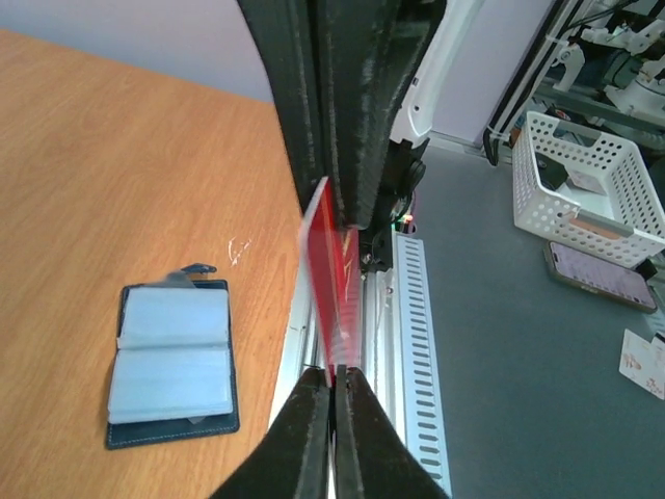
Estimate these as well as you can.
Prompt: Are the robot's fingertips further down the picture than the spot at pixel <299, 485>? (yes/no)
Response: No

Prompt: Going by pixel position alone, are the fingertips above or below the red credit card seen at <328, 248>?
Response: Below

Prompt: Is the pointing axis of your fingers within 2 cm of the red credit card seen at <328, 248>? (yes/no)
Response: No

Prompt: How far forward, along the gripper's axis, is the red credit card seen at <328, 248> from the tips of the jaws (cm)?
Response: 0.5 cm

